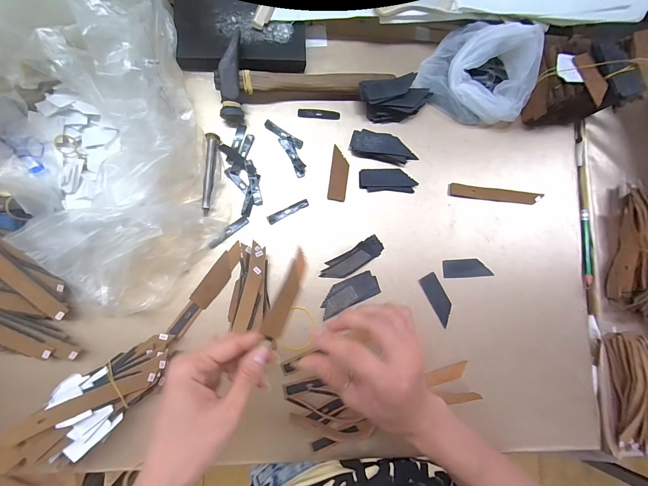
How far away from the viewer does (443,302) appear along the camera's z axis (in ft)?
1.21

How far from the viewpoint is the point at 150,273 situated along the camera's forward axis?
33.0 centimetres

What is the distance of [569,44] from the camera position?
0.37 m

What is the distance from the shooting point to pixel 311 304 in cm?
35.3

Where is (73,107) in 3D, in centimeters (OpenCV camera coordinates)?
(-26.4, -14.3, 31.4)

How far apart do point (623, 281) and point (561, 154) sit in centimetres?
18.0

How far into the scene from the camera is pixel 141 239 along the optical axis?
278 millimetres

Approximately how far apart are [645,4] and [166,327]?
677 millimetres

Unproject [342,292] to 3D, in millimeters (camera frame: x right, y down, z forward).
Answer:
(22, 58, 349)

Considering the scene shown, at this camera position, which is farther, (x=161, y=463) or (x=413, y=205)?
(x=413, y=205)

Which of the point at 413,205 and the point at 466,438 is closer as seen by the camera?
the point at 466,438

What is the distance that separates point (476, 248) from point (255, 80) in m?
0.34

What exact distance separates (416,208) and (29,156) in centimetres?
43.5

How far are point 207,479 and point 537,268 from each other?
1135 mm

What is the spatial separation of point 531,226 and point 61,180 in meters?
0.56

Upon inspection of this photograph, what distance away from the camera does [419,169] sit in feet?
1.25

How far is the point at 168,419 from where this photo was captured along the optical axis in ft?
0.69

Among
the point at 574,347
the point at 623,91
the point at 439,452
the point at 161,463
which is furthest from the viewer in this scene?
the point at 574,347

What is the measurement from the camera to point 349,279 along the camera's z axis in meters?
0.36

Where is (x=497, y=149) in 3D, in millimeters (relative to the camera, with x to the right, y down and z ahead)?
(232, -125, 396)

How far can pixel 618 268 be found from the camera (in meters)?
0.38

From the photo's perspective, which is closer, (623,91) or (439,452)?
(439,452)

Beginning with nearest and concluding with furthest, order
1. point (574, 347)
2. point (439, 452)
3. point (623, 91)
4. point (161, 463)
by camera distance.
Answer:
1. point (161, 463)
2. point (439, 452)
3. point (623, 91)
4. point (574, 347)
